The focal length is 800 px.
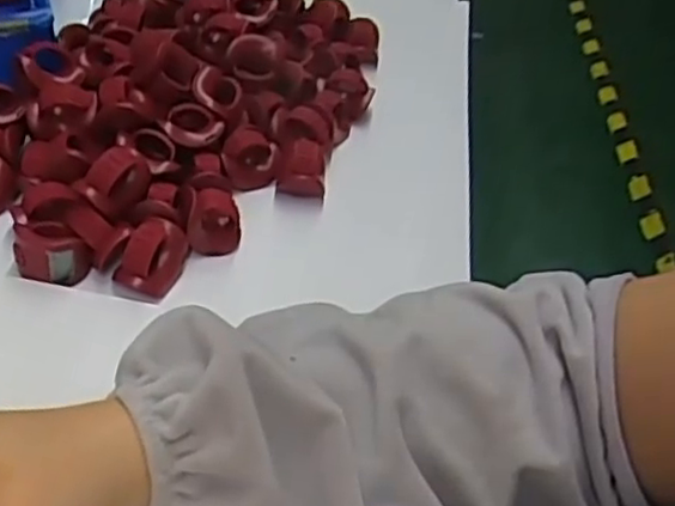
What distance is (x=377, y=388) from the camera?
0.30 m

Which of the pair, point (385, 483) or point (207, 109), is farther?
point (207, 109)

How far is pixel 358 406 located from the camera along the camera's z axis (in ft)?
0.96

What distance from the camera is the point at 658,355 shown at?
0.31m

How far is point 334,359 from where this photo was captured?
0.31 m

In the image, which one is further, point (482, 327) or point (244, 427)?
point (482, 327)

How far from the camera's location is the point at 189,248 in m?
0.43

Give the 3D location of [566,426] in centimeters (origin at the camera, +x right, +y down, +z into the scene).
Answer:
(8.8, 6.8, 32.5)

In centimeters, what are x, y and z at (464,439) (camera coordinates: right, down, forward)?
(4.7, 7.0, 30.8)

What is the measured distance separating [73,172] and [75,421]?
0.19 meters

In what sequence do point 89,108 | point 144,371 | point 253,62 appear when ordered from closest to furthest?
point 144,371
point 89,108
point 253,62

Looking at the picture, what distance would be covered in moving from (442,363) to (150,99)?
0.25 metres

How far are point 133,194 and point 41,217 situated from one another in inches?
2.10

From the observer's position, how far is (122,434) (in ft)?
0.91

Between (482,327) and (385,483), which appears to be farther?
(482,327)

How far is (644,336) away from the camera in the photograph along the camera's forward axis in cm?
31.9

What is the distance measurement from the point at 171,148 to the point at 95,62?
0.10 meters

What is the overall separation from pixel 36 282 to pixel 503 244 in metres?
1.51

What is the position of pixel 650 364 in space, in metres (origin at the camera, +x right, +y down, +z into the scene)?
(0.113, 0.041, 0.311)

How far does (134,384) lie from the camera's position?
0.973 feet

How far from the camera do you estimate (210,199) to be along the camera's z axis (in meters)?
0.43

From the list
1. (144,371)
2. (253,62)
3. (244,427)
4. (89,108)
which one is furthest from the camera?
(253,62)

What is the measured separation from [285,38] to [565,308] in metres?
0.33
